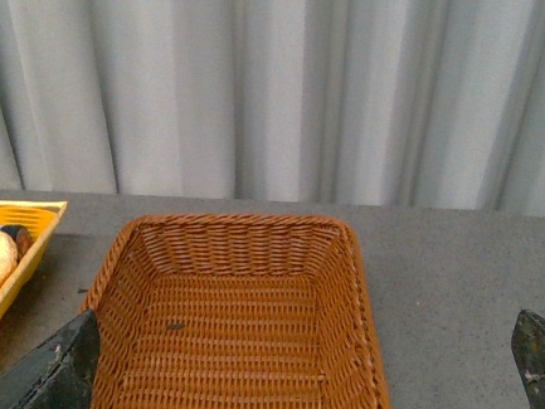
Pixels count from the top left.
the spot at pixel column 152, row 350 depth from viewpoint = 44.4 cm.
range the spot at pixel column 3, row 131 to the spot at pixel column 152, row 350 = 43.4 cm.
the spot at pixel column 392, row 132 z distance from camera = 65.9 cm.
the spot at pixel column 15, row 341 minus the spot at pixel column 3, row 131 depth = -22.7 cm.
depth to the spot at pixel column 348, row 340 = 41.1 cm.
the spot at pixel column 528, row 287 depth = 55.3 cm.
